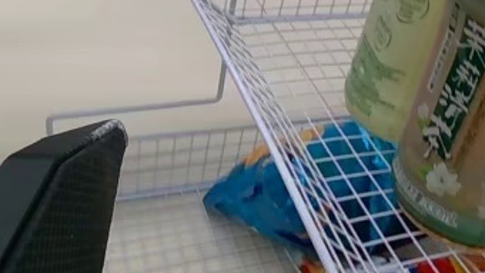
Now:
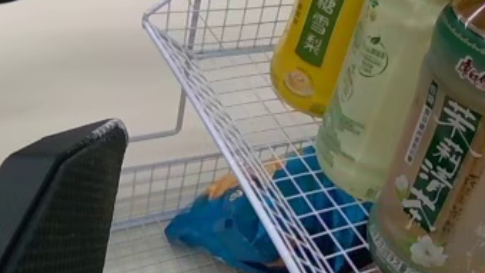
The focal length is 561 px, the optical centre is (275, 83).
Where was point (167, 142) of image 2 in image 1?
[208, 110]
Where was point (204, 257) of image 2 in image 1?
[240, 228]
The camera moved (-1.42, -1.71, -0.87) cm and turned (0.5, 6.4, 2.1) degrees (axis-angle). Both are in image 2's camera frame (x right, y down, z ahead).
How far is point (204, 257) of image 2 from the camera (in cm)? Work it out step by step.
Match in image 1: (240, 228)
Lens distortion: small
Without the rotation = (240, 228) rotated by (-0.5, -6.4, -2.1) degrees = (182, 238)
Disparity in x = 182 - 204 = -22 px
Pixels from centre = 182 - 275 = -93 px
Depth = (focal length * move right - pixels from centre * move ahead) / disparity = (561 * (-1.42) - (-93) * (-0.87)) / (-22) = (-796.62 - 80.91) / (-22) = -877.53 / (-22) = 39.9 cm
